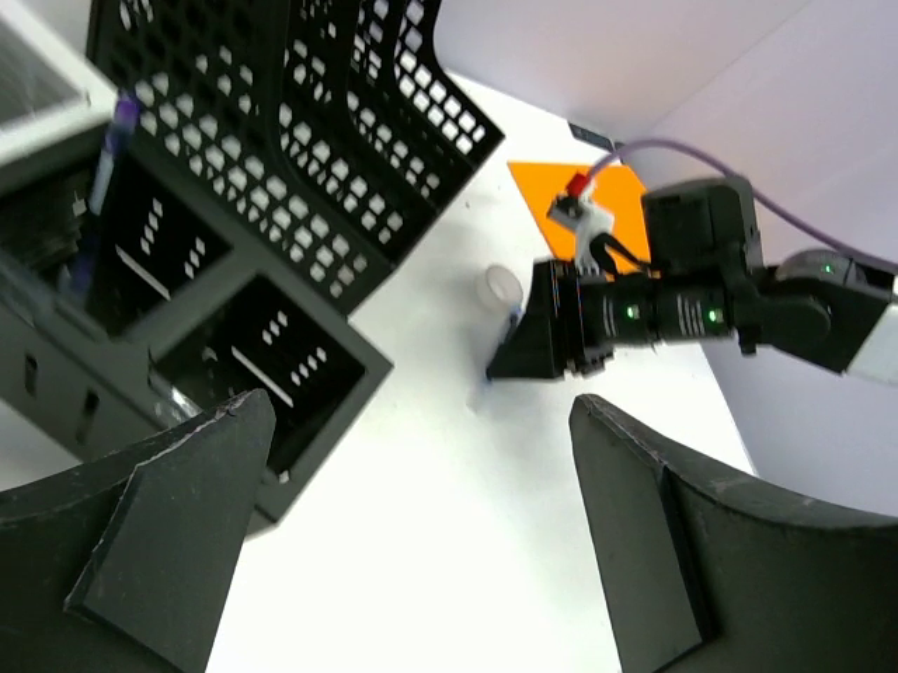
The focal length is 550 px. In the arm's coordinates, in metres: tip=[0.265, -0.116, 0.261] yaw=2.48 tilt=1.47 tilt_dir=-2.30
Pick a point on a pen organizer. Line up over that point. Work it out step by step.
Pen organizer: at (194, 316)
Going straight down, the gripper lands at: (181, 554)
Gap right in the image: about -0.045 m (as if seen from straight overhead; perspective puts the point's pixel right of the landing spot)
Gap up in the image: about 0.078 m
Image right, in the arm's axes = (cos(yaw), sin(yaw)) = (cos(2.48), sin(2.48)) = (-0.789, 0.614)
Image up, in the arm's axes = (-sin(yaw), cos(yaw)) = (-0.614, -0.789)
Move = gap right * image right + gap up * image up = -0.045 * (-0.789, 0.614) + 0.078 * (-0.614, -0.789) = (-0.012, -0.089) m
Target = tip + move = (0.265, -0.116) + (-0.012, -0.089) = (0.253, -0.205) m
Length of the move = sqrt((-0.012)^2 + (-0.089)^2) = 0.090 m
Already lined up (within 0.02 m)? 0.090 >= 0.02, so no
